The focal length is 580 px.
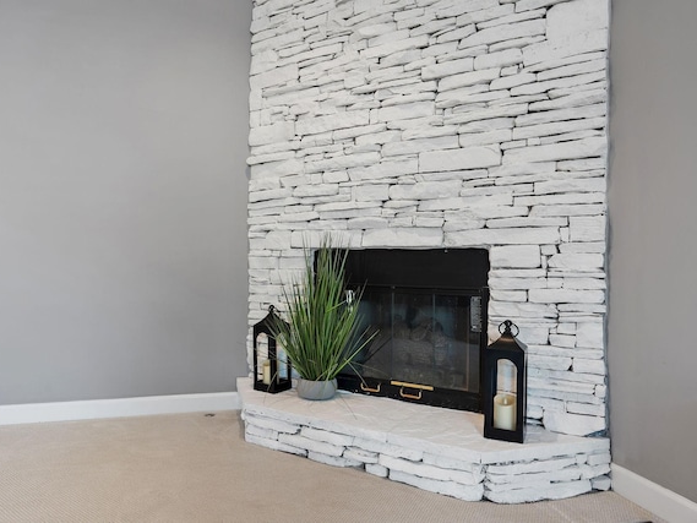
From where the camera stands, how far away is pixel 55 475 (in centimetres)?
234

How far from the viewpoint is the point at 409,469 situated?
2305 mm

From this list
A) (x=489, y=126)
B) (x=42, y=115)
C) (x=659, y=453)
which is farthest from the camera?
(x=42, y=115)

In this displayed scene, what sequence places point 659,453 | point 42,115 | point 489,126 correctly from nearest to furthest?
point 659,453
point 489,126
point 42,115

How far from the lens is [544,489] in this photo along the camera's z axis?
2.19 meters

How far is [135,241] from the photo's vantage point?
3.23 m

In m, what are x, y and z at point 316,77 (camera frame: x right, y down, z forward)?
(-0.17, -0.99, 3.13)

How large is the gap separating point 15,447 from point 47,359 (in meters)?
0.54

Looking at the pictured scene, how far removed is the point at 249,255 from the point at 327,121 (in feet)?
2.96

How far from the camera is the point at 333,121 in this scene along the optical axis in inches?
120

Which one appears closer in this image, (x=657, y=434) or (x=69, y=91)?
(x=657, y=434)

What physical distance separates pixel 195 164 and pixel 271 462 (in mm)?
1734

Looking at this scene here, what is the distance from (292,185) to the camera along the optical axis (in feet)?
10.5

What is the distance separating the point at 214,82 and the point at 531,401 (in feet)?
7.93

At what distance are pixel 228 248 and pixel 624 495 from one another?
2.30 meters

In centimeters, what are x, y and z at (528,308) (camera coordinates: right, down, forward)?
(76, 20, 248)

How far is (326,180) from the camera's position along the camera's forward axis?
3.09 metres

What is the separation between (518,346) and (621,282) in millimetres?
462

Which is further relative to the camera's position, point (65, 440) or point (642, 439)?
point (65, 440)

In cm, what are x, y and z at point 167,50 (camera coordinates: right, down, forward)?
(-103, -120, 328)

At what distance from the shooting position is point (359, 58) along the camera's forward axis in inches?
117

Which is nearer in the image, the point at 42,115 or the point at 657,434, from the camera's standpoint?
the point at 657,434

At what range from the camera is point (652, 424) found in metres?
2.11
